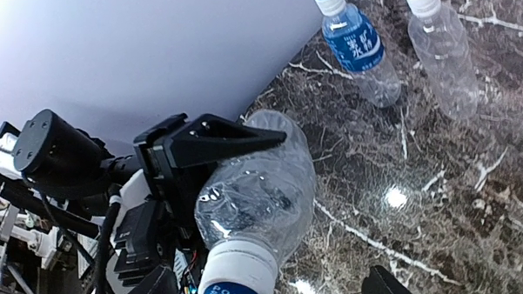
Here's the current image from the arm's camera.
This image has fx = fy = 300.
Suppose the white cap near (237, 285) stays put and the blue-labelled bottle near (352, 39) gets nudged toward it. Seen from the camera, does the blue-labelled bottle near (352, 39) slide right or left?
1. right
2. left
2
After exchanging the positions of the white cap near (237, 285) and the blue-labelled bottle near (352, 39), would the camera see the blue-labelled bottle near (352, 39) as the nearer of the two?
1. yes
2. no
1
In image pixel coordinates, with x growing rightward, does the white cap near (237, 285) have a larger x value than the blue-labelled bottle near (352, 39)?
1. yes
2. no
2
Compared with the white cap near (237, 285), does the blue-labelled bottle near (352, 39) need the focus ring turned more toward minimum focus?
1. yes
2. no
2
